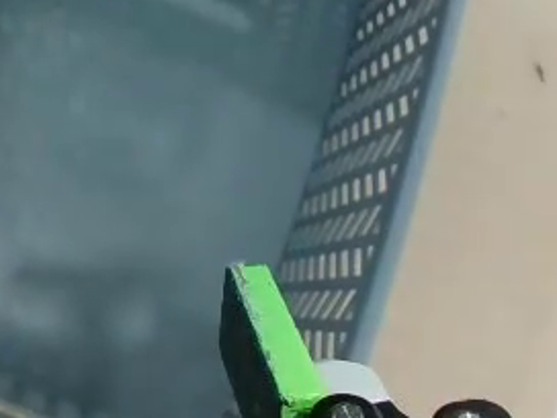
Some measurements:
Depth estimate for the spot at x=332, y=1, please. No need to be exact.
43cm
In this picture, how far from the camera is the spot at x=189, y=46? No need to be exact.
40cm
In terms of depth, which comes first from the camera: the spot at x=175, y=205 or the spot at x=314, y=380?
The spot at x=314, y=380
Quick check: how far is the spot at x=146, y=187 from the spot at x=332, y=1? No need to be exact.
16cm
Depth reading at the spot at x=191, y=91? No need to be exact.
40cm
Tell me the distance from the viewpoint to the spot at x=146, y=187. No need to be exact.
39cm
From this vantage point, how far off is the spot at x=547, y=341? No need to be exact.
44cm
how far is it the spot at x=175, y=205 to the spot at x=314, y=380
No need to be exact.
28cm
